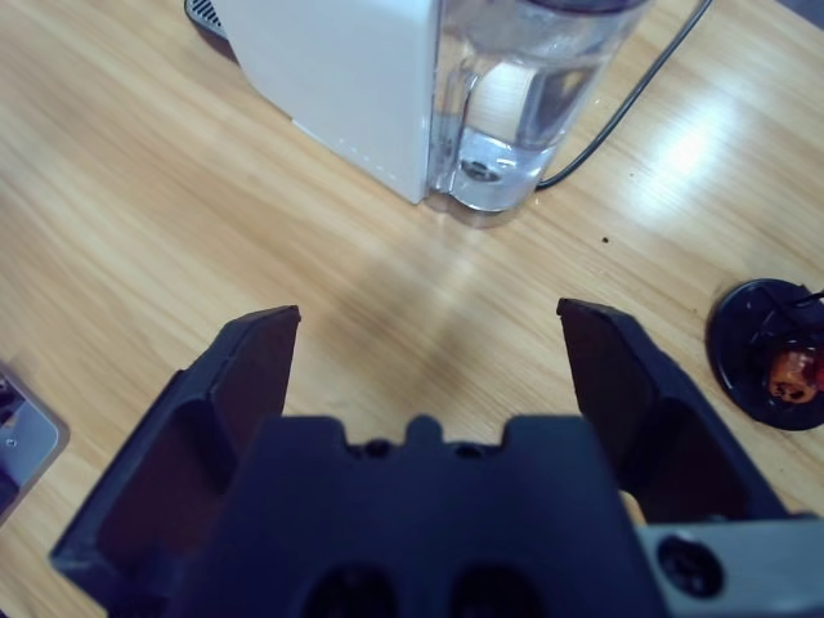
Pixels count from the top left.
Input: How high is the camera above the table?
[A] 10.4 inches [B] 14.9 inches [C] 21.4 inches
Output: [A] 10.4 inches
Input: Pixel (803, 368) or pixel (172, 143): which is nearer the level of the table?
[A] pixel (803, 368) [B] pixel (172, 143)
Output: [B] pixel (172, 143)
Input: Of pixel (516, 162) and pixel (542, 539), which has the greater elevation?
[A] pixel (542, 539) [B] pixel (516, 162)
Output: [A] pixel (542, 539)
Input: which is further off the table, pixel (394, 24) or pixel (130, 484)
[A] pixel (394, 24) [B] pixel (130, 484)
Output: [B] pixel (130, 484)
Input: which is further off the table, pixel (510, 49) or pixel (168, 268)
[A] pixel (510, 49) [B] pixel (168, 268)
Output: [A] pixel (510, 49)
